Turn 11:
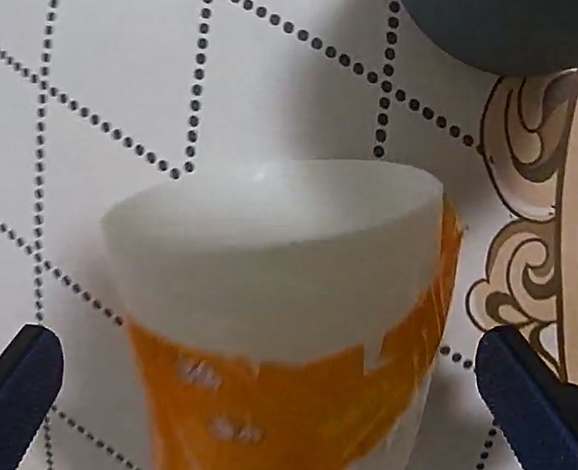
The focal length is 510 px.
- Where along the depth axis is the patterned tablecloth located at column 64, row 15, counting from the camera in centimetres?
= 14.9
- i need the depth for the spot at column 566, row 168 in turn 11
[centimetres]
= 13.7
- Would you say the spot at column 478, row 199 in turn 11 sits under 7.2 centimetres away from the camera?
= no
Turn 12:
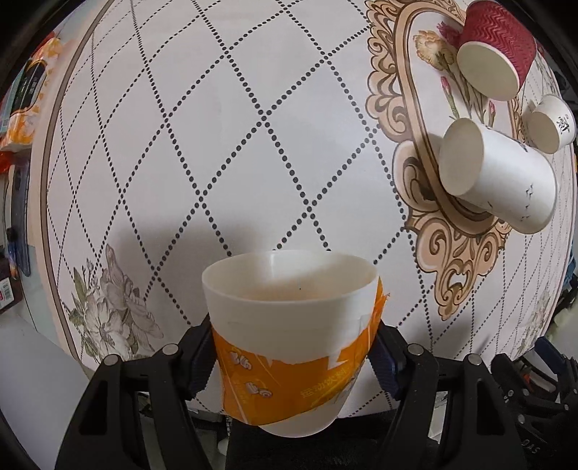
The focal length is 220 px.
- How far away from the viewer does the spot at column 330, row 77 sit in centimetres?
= 11.1
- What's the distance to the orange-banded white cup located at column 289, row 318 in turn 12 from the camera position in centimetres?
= 6.3
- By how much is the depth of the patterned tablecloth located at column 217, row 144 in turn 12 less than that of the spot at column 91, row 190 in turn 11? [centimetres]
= 4.1
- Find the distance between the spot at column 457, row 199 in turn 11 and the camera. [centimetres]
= 14.4
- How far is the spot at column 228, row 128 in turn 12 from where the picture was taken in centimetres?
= 11.8
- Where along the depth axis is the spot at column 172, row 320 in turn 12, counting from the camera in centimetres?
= 14.6
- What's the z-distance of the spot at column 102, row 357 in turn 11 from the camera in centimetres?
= 17.5
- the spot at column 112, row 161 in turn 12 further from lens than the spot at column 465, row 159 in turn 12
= yes
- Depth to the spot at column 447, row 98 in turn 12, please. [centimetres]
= 11.2
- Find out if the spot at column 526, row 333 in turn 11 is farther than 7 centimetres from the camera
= yes
